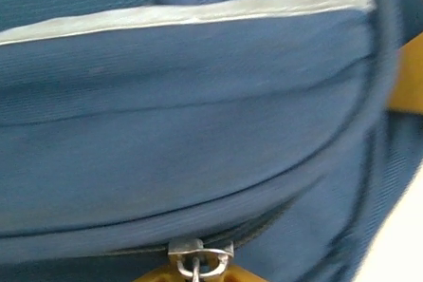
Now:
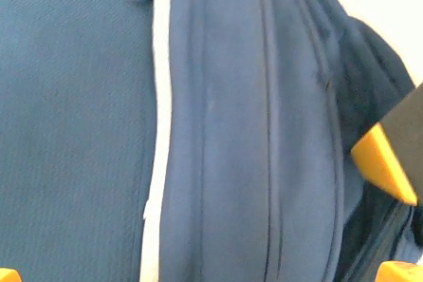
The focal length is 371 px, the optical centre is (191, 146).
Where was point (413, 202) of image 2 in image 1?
moved
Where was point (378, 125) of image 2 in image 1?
moved
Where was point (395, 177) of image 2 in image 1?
moved
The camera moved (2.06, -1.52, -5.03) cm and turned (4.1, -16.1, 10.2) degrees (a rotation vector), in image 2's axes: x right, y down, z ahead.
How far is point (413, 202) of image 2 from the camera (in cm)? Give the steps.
In image 1: it moved, so can't triangulate
Depth ≈ 15.0 cm
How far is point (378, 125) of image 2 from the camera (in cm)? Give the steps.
In image 1: it moved, so can't triangulate
Depth ≈ 15.1 cm
